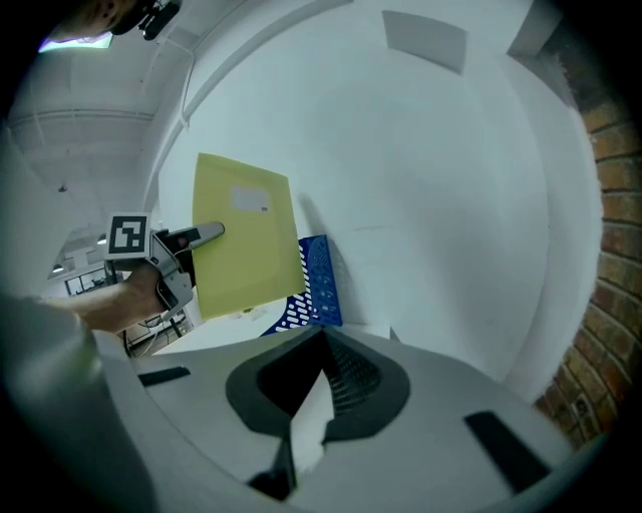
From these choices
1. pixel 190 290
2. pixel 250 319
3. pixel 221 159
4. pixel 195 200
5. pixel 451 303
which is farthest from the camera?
pixel 250 319

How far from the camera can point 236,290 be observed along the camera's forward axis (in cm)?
25.3

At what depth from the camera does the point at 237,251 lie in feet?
0.862

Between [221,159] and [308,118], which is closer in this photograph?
[221,159]

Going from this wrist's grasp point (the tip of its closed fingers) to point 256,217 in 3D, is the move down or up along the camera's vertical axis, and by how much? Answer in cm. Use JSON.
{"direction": "up", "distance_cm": 13.0}

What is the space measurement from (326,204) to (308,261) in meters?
0.168

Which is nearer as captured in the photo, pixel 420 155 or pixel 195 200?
pixel 195 200

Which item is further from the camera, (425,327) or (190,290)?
(425,327)

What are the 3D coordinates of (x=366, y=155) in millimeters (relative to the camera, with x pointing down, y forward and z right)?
(-252, 340, 111)

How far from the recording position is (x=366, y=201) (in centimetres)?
37.1

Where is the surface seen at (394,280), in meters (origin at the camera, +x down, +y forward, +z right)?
(0.070, 0.384, 0.193)

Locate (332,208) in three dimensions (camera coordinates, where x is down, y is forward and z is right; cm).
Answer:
(-12.7, 41.1, 2.6)

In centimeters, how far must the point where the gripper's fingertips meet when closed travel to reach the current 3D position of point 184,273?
22.2

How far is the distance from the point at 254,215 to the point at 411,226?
1.200ft

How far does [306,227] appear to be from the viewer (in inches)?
18.08

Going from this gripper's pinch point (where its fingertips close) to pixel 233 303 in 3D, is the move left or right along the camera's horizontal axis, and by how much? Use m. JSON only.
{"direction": "left", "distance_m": 0.157}

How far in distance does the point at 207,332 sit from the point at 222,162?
664mm

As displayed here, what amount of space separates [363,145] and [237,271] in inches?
16.36

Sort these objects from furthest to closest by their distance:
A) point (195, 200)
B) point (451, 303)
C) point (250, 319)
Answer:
point (250, 319) > point (451, 303) > point (195, 200)

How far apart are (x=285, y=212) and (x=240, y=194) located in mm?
113

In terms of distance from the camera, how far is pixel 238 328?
0.542 meters

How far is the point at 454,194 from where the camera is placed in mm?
278

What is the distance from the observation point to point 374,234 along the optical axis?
381 mm

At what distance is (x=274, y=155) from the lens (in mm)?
444

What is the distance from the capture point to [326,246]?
1.401 feet

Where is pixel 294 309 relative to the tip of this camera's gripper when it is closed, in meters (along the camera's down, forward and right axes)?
(0.098, 0.293, -0.072)

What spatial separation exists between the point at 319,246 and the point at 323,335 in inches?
12.55
